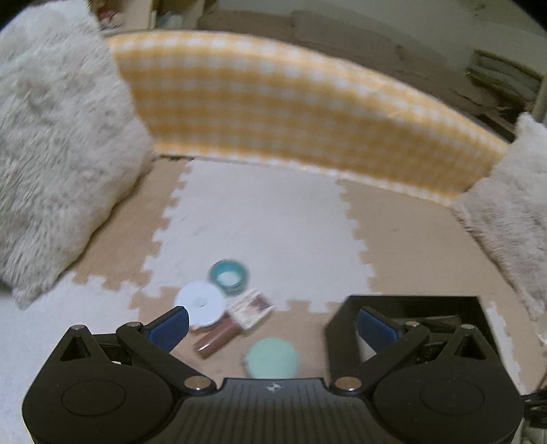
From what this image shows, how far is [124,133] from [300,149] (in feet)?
1.002

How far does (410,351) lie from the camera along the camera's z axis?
7.2 centimetres

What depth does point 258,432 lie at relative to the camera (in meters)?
0.044

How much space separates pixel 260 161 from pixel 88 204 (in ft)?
1.044

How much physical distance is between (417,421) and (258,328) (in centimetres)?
21.9

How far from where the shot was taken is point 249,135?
1.393ft

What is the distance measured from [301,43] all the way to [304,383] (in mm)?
1491

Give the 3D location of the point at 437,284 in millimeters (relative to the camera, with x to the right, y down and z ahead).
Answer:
(258, 55, 337)

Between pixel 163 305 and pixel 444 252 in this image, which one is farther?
pixel 444 252

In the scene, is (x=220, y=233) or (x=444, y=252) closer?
(x=220, y=233)

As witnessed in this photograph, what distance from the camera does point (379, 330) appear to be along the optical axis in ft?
0.364

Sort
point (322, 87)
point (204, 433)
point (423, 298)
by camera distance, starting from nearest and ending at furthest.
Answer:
1. point (204, 433)
2. point (423, 298)
3. point (322, 87)

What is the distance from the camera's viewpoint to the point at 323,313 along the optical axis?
0.905 feet

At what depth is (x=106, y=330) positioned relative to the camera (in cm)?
21.0

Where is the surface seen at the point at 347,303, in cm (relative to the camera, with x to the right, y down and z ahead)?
(6.4, 4.6, 20.9)

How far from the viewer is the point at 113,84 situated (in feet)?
0.823

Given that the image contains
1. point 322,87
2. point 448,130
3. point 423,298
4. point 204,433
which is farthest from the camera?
point 448,130

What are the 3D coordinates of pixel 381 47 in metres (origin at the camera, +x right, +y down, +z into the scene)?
(0.685, -1.271, 1.111)

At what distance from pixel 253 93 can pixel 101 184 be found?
0.260 m

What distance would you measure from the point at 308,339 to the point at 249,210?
0.206m

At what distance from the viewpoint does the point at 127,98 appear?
11.33 inches

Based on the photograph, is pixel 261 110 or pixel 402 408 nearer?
pixel 402 408

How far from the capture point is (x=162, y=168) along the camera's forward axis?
1.350 feet
